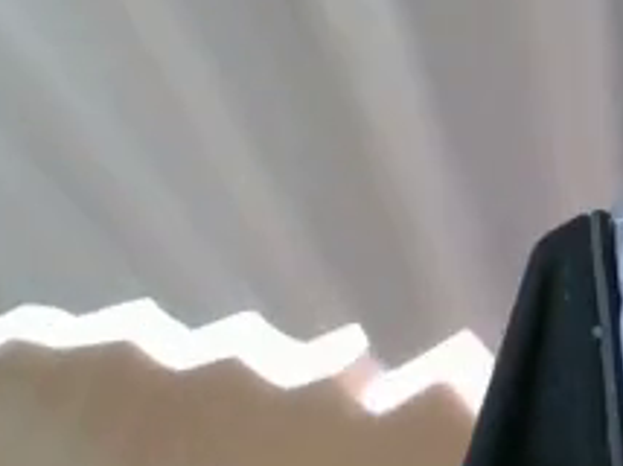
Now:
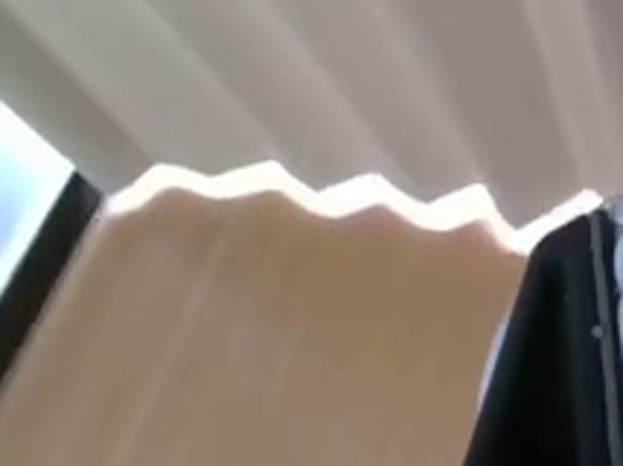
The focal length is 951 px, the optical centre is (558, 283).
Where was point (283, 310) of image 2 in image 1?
[135, 463]
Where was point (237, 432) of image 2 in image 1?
out of view
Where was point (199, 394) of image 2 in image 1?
out of view
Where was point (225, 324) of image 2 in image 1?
out of view
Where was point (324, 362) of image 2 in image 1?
out of view
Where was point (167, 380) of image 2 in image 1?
out of view
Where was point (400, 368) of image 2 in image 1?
out of view
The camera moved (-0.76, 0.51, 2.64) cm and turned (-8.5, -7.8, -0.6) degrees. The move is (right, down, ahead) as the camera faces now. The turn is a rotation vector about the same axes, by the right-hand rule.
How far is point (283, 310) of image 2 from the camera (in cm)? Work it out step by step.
In image 1: (135, 463)
Lens distortion: small
Without the rotation = (135, 463) rotated by (8.5, 7.8, 0.6) degrees = (287, 311)
Parallax in x = 287 - 283 = 4 px, too small to triangulate
Depth ≈ 137.9 cm
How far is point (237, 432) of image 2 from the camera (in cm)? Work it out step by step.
In image 1: out of view, so can't triangulate
Depth ≈ 131.4 cm
